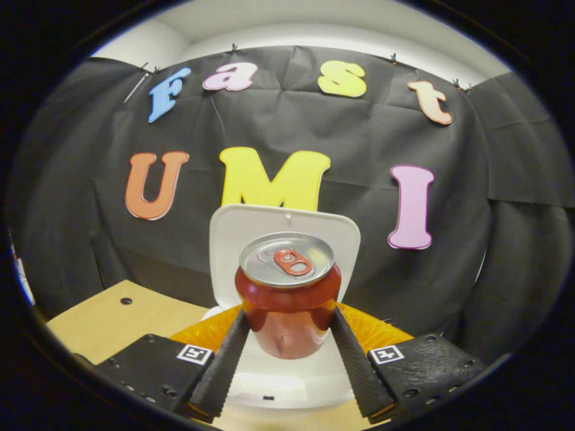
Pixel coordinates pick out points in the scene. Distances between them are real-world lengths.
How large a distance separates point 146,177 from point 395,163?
2.930ft

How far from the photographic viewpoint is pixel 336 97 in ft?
1.796

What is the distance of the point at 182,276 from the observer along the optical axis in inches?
23.04

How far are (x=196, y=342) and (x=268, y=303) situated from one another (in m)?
0.050

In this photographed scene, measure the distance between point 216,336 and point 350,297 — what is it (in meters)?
0.579

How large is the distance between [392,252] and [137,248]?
929 millimetres

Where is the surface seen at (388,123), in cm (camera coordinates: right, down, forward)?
(34.6, -36.9, 52.2)

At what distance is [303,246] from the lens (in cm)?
10.7

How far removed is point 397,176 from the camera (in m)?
0.511

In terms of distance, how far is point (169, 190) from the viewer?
584mm

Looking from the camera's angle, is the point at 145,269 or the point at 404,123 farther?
the point at 145,269

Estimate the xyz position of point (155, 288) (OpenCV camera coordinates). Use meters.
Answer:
(-0.554, 0.338, 0.597)

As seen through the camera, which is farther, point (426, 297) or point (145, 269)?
point (145, 269)

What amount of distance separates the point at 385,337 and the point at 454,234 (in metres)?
0.686

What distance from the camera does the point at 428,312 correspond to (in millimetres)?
513

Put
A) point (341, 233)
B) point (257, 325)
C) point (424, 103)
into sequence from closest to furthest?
point (257, 325)
point (341, 233)
point (424, 103)

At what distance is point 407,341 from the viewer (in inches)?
2.28

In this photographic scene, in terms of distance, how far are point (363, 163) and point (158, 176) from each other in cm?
72.0

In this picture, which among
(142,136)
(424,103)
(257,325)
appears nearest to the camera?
(257,325)

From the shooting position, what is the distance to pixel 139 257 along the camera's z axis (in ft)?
1.905

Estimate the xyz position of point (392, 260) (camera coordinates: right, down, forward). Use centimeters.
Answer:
(33.1, 15.9, 52.1)

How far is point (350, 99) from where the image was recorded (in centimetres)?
54.1

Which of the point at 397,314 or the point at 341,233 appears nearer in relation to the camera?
the point at 341,233
